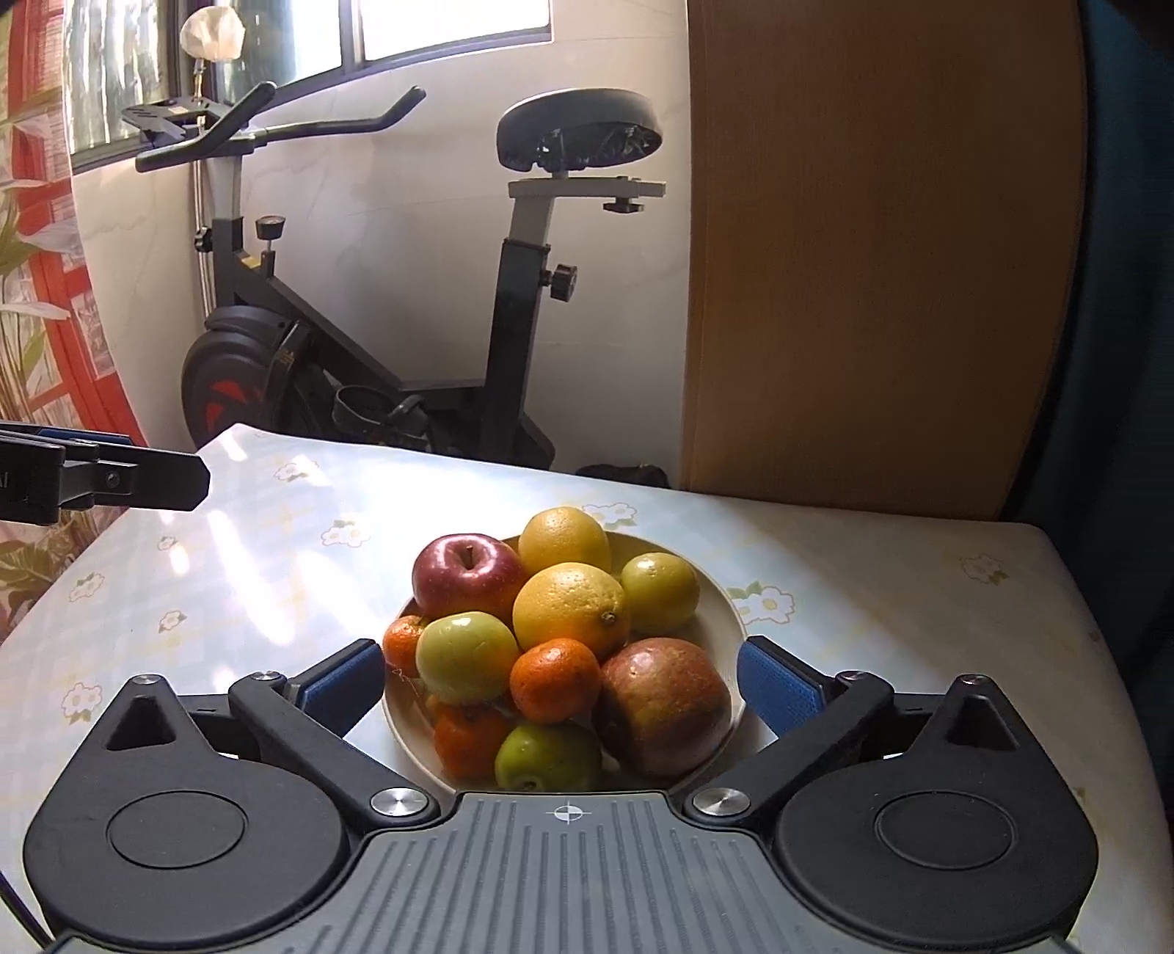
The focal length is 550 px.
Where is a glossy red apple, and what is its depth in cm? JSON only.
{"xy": [468, 577], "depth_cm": 28.3}
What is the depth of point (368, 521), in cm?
42.4
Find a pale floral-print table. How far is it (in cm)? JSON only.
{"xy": [221, 566], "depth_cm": 38.3}
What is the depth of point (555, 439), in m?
1.185
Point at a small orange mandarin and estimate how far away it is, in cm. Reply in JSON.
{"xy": [556, 679], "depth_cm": 20.5}
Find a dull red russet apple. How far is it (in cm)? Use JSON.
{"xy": [662, 705], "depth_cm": 21.2}
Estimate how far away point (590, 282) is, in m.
0.968
